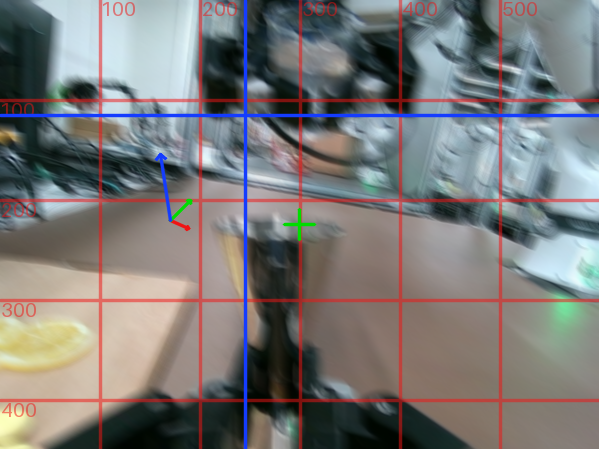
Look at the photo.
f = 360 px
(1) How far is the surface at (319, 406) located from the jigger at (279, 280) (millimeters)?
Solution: 40 millimeters.
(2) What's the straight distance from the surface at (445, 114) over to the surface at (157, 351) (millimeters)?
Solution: 2030 millimeters.
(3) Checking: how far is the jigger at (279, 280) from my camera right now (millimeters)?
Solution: 117 millimeters.
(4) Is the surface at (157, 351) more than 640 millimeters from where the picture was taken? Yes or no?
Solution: No.
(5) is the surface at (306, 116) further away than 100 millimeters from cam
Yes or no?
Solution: Yes.
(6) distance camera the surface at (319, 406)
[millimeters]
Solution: 110 millimeters.
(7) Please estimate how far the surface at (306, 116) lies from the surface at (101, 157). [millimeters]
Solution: 1012 millimeters.
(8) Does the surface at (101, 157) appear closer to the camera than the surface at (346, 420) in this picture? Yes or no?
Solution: No.
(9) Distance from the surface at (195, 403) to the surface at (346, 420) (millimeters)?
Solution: 50 millimeters.
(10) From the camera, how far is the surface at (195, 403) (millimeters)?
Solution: 119 millimeters.
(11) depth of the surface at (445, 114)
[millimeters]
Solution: 1958 millimeters.
